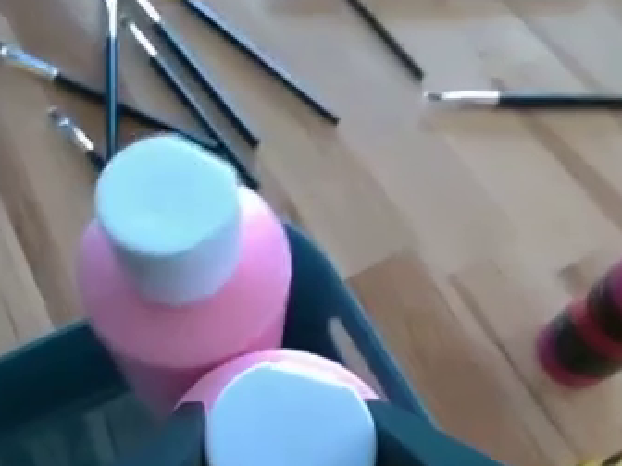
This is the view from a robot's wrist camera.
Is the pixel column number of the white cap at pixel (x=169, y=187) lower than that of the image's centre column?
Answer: Yes
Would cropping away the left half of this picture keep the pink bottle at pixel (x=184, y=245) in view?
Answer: No
